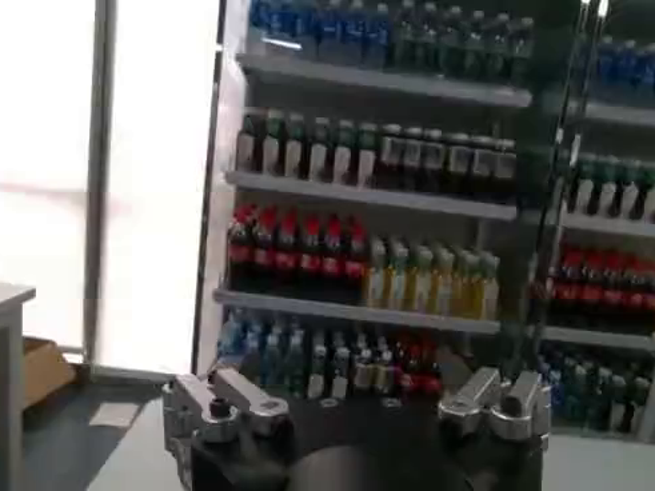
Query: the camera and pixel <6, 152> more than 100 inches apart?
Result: No
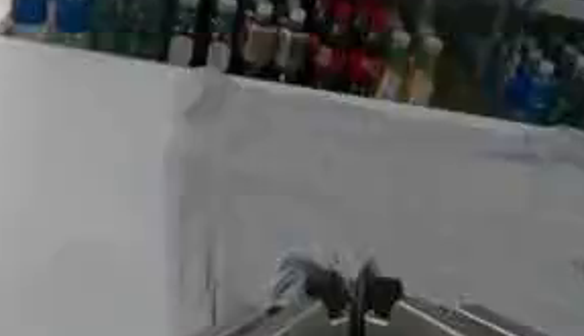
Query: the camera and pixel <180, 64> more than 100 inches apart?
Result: No
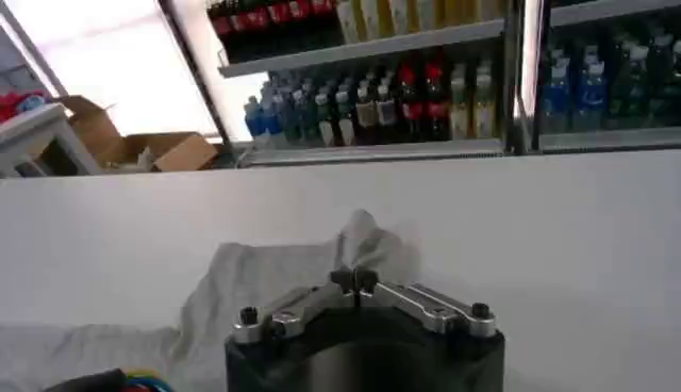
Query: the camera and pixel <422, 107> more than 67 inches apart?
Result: No
